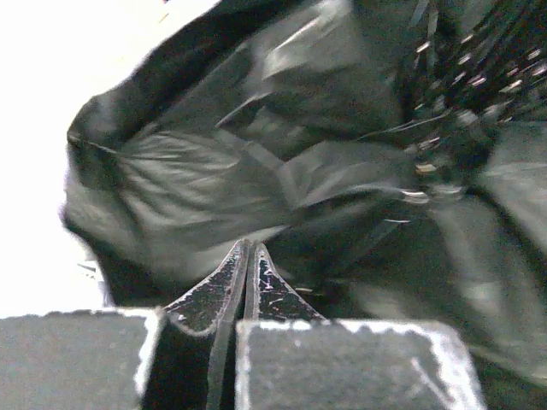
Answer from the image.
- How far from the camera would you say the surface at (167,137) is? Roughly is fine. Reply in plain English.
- From the viewpoint of this photo, the surface at (167,137) is 240 mm away.
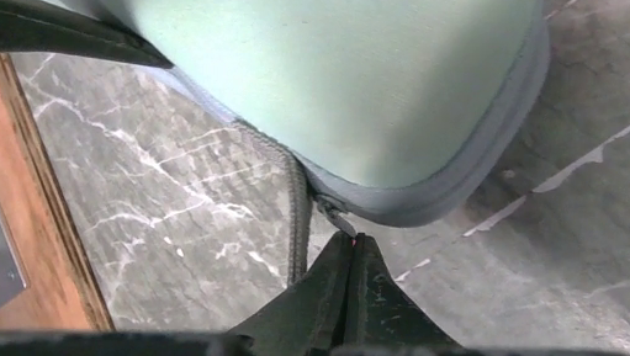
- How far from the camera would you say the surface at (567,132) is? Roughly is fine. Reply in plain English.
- From the viewpoint of this photo, the surface at (567,132) is 139 mm away.
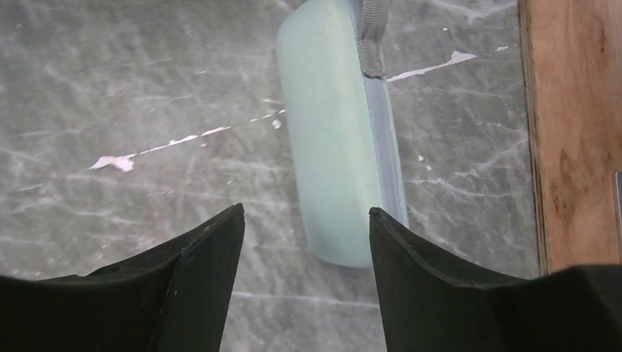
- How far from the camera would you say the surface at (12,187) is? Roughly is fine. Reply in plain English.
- From the viewpoint of this photo, the surface at (12,187) is 250 mm away.
